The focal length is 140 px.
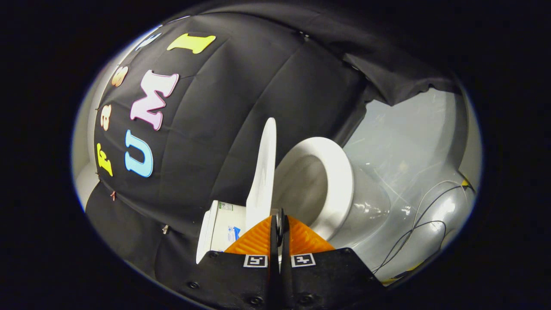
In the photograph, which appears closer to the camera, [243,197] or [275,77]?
[275,77]

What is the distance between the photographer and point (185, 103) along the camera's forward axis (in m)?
0.56

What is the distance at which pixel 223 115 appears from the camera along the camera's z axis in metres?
0.66

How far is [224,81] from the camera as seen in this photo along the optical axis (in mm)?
579

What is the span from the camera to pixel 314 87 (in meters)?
0.74

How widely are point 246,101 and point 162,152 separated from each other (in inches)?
23.74

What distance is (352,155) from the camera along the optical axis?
3.316ft

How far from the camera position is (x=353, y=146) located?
104.6 centimetres

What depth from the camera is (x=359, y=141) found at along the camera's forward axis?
39.73 inches

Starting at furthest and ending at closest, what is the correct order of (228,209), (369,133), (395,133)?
(369,133), (395,133), (228,209)

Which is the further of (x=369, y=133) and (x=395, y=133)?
(x=369, y=133)

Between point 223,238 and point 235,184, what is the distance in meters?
0.45

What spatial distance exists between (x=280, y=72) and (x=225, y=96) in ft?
1.12

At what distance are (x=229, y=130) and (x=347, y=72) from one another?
977 mm

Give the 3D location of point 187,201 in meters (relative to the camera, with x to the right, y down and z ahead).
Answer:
(-0.639, 0.354, 0.759)

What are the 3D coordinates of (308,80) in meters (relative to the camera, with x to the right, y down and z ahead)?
(0.174, -0.538, 0.708)

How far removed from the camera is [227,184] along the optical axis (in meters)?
0.81

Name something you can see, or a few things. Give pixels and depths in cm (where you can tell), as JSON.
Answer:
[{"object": "open bowl", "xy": [301, 184]}, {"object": "white toilet lid", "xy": [264, 172]}, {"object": "white tank", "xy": [222, 230], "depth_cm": 44.8}, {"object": "black cloth wall", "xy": [240, 107], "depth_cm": 66.9}, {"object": "shiny pale floor", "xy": [400, 142]}, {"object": "white seat ring", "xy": [338, 181]}]
